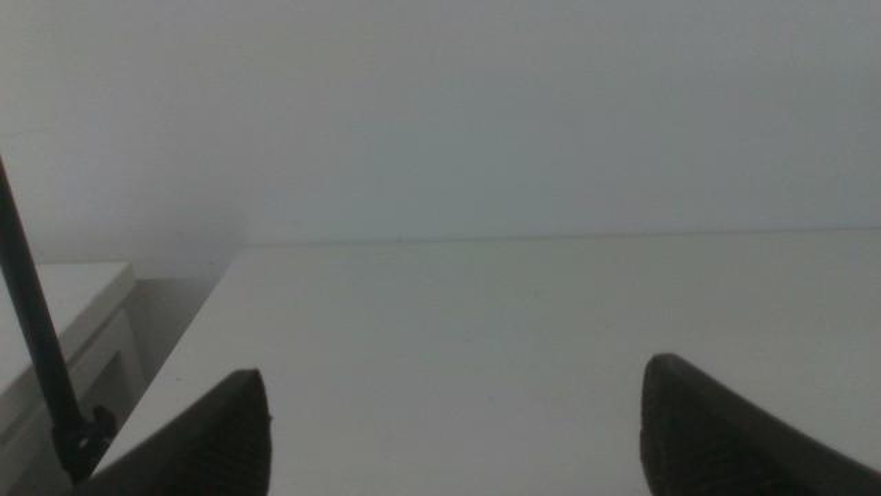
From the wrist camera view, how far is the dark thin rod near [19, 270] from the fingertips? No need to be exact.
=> 42 cm
